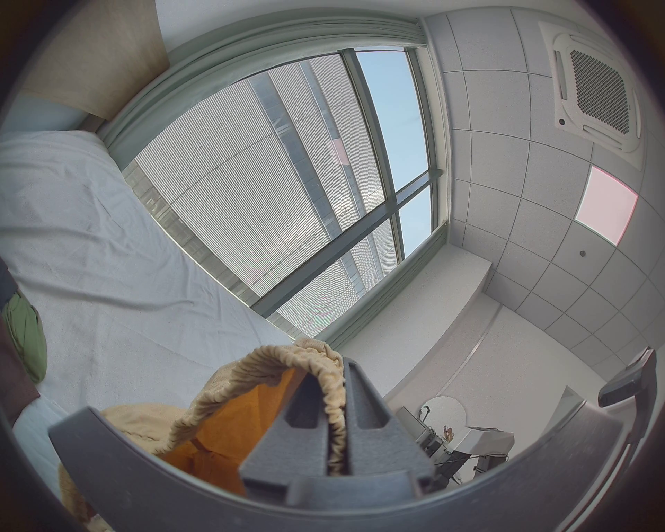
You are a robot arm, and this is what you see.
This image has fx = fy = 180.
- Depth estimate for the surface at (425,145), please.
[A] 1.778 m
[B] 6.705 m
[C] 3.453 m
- A
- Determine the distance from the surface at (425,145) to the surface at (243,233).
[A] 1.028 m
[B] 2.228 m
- B
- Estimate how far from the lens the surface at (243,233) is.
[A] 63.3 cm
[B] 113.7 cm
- B
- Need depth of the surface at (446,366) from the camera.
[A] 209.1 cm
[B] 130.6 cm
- A
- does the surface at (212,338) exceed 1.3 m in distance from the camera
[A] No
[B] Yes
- A
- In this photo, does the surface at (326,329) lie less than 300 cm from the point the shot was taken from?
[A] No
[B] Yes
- B
